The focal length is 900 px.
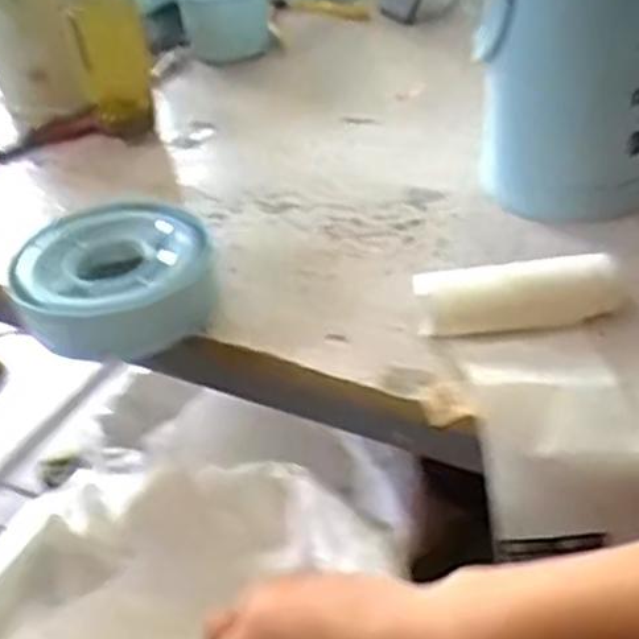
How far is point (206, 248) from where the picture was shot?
2.334 feet

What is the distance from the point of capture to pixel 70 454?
1371mm

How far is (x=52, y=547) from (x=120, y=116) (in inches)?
19.18

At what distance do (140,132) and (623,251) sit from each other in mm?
508

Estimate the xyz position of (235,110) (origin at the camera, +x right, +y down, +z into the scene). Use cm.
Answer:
(-9.3, -23.2, 103.1)

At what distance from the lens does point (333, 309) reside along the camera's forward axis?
68.0 centimetres

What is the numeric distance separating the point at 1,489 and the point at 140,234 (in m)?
0.83

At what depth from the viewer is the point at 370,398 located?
614 millimetres

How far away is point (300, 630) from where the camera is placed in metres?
0.39

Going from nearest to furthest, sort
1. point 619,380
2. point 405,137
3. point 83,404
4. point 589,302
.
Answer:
point 619,380
point 589,302
point 405,137
point 83,404

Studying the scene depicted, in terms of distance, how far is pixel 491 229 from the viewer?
0.74 metres

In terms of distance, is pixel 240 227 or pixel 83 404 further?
pixel 83 404

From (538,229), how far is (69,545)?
1.407ft

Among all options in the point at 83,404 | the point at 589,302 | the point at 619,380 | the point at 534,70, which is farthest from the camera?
the point at 83,404

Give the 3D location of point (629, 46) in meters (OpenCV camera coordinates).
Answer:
(0.220, -0.193, 0.654)

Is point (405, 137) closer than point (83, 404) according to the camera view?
Yes

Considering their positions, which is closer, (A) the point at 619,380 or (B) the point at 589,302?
(A) the point at 619,380

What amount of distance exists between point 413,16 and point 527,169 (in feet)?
1.44

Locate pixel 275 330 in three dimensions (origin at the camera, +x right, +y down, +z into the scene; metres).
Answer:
(-0.033, 0.009, 0.669)

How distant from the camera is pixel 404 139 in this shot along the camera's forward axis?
877mm

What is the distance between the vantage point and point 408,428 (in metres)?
0.61

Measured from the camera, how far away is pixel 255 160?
0.88m

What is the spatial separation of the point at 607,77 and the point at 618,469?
11.95 inches
